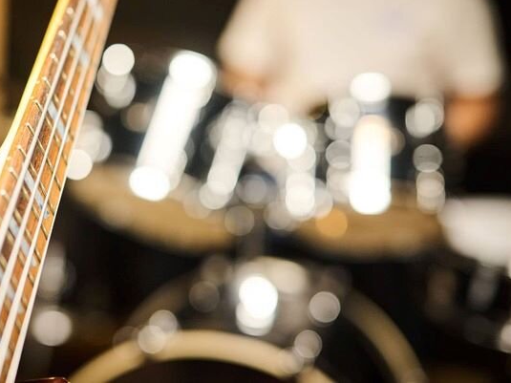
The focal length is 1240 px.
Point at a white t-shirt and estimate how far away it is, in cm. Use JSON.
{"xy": [364, 22], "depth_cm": 232.0}
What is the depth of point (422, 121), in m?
1.854
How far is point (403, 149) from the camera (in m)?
1.846
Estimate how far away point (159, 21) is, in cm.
276.1
